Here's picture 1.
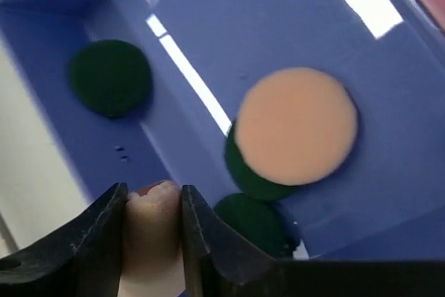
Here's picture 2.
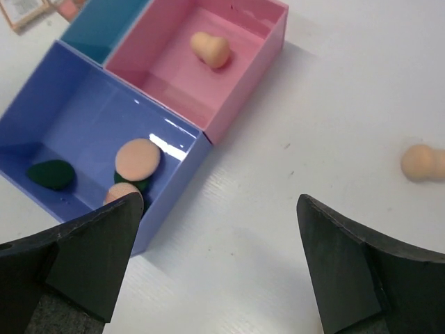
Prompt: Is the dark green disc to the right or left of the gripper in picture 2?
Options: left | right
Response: left

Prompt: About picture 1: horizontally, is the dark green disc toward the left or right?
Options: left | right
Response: left

